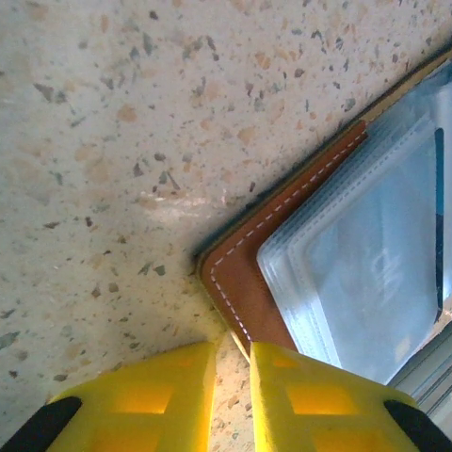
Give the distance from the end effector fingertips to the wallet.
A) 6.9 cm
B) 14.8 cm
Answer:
A) 6.9 cm
